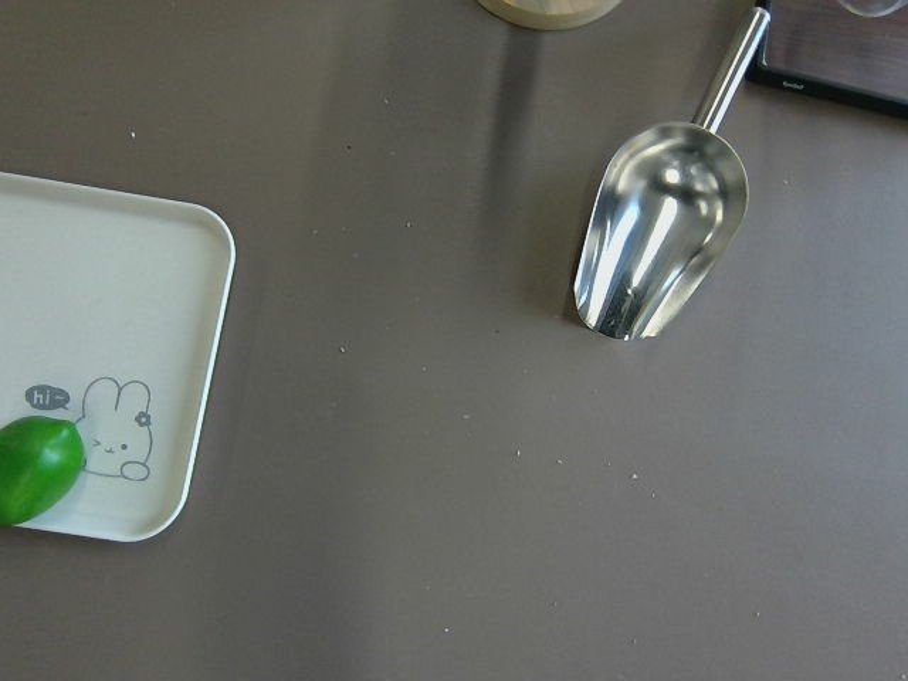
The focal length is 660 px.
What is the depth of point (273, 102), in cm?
47.0
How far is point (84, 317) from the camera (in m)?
0.436
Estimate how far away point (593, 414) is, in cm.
45.3
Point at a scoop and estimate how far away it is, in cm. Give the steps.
Location: (670, 206)
Edges: (631, 140), (745, 209)
Span in the image = √((745 - 631)² + (209 - 140)²) = 133 px
Actual span ≈ 9.4 cm
Depth = focal length × actual span / span in the image = 660 × 9.4 / 133 = 46.6 cm
